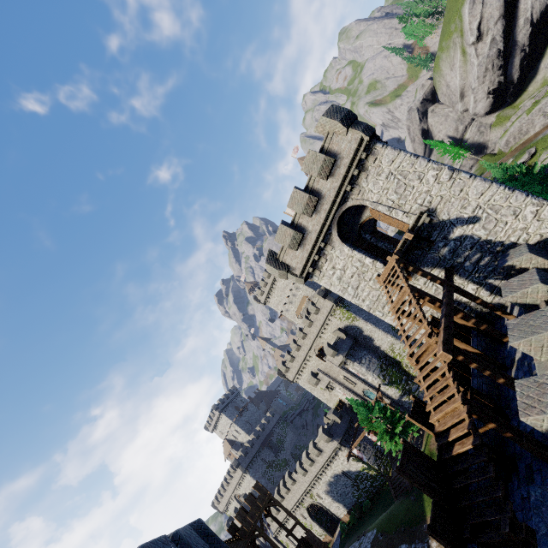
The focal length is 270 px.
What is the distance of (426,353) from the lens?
1080cm

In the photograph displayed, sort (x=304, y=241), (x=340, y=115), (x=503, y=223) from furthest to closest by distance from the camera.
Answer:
(x=304, y=241)
(x=340, y=115)
(x=503, y=223)

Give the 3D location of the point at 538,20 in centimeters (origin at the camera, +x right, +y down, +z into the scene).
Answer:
(4700, -4517, 4875)

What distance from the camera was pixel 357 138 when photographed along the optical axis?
53.4 feet

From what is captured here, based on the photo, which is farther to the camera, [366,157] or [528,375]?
[366,157]

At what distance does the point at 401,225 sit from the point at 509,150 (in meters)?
58.1

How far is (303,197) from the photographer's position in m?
18.0

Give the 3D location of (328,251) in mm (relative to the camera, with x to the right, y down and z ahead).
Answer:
(3789, -1581, 19094)

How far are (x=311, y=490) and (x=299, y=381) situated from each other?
1874cm

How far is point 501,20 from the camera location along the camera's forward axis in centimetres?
4891

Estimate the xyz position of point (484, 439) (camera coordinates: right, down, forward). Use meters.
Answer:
(7.50, 5.91, 9.78)

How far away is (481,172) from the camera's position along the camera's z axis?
2410 inches

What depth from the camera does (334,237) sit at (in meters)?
18.6

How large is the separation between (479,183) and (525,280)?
20.2 feet

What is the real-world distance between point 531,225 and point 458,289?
5.12 metres

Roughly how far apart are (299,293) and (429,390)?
5290 cm

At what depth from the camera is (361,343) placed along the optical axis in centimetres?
4753

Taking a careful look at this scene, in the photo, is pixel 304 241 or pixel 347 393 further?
pixel 347 393

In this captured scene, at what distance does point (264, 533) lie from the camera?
3162cm

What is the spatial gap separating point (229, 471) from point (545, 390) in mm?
80844

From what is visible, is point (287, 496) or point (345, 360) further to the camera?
point (287, 496)

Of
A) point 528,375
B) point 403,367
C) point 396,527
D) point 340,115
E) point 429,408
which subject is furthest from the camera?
point 403,367

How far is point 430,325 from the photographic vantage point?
10773mm
